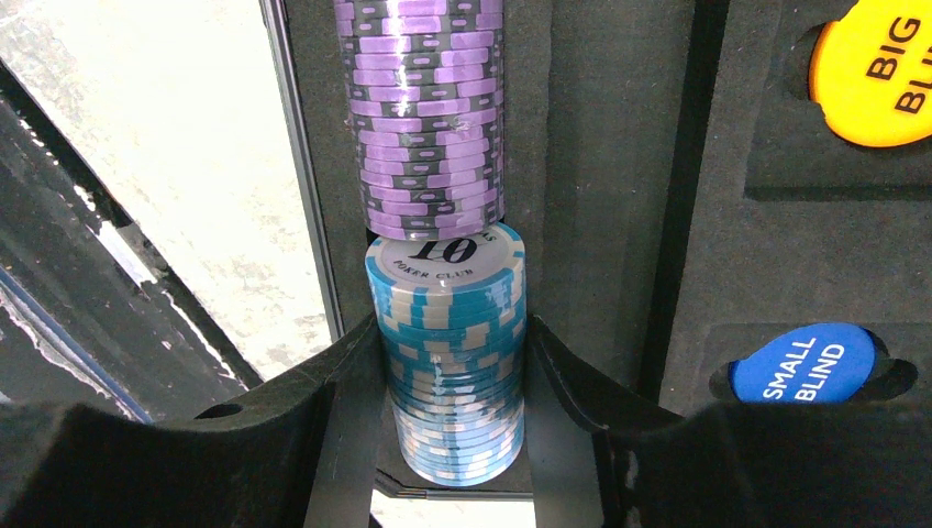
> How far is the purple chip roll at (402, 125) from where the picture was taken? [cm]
10.6
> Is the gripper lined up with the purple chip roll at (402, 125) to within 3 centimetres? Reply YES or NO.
NO
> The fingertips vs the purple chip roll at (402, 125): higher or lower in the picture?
lower
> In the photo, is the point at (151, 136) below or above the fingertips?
above
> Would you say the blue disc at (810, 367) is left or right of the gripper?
right
